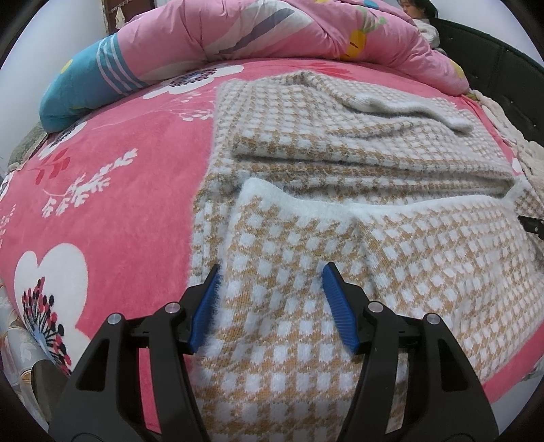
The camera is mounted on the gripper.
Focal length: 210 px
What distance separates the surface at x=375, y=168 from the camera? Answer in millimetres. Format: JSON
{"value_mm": 142}

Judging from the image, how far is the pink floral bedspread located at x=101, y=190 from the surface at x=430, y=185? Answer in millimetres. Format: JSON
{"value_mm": 320}

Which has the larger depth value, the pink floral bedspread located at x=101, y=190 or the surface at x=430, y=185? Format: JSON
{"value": "pink floral bedspread located at x=101, y=190"}

